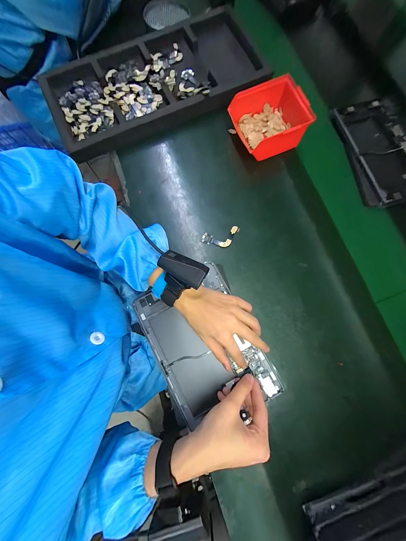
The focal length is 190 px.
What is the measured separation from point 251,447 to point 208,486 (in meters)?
0.631

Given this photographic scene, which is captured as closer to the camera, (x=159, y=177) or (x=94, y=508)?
(x=94, y=508)

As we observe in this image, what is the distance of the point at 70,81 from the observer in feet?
1.411

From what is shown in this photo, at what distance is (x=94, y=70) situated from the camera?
439 mm

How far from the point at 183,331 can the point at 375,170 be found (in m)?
0.522

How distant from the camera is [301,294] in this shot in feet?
1.202

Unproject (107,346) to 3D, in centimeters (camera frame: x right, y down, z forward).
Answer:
(-13.9, 11.1, 27.6)

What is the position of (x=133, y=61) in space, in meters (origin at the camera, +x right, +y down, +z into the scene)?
(-0.165, -0.494, 0.450)

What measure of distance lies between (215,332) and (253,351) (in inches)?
4.06

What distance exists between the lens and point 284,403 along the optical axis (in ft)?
1.105

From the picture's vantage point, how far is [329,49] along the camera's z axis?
621 mm

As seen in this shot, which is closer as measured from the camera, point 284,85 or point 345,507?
point 345,507

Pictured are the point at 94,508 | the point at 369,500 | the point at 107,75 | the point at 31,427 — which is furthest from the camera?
the point at 107,75

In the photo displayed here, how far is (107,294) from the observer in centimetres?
35.6

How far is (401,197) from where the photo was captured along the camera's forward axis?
39.1cm

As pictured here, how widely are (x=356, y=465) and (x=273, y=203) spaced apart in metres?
0.480

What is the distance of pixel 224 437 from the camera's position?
242mm

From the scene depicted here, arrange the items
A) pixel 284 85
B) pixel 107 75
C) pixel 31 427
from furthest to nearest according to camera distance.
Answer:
pixel 107 75, pixel 284 85, pixel 31 427

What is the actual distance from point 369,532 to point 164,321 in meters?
0.396

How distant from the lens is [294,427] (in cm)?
33.0

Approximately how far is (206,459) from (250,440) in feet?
0.198

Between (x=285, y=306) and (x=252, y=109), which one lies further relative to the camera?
(x=252, y=109)

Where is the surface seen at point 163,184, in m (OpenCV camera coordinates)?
(-0.084, -0.183, 0.406)
